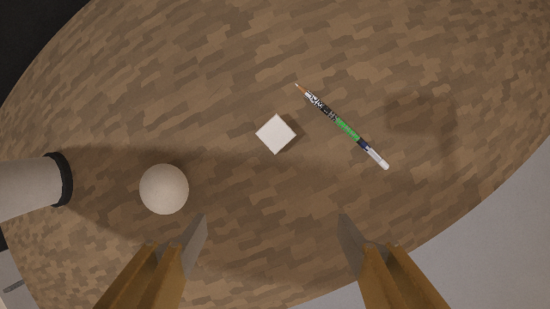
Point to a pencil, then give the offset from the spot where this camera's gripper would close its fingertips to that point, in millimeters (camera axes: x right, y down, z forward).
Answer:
(344,126), offset (77, -79, 97)

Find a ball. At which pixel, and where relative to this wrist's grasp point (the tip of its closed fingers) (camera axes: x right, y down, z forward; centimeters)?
(163, 189), offset (-10.8, -1.4, 6.2)

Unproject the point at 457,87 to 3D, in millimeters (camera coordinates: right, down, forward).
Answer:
(247, -90, 250)

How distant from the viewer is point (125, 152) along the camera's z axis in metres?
0.273

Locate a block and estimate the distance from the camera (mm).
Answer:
(275, 134), 235 mm

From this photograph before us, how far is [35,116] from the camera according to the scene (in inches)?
11.04

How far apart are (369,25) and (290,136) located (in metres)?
0.176

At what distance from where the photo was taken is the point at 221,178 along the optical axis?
0.269m

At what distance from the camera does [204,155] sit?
0.269 meters

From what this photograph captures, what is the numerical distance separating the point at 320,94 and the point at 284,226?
6.11 inches

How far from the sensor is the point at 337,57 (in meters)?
0.257

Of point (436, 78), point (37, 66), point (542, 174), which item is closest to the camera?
point (436, 78)

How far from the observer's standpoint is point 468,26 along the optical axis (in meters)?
0.243

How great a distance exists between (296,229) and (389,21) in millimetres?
285

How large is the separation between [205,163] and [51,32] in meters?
0.570

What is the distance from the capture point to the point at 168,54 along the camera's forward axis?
265 mm

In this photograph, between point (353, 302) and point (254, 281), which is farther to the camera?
point (353, 302)

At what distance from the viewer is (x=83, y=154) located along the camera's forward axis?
27.7 cm

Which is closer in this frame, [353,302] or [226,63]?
[226,63]

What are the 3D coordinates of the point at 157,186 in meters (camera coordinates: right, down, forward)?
(-0.116, 0.032, 0.217)
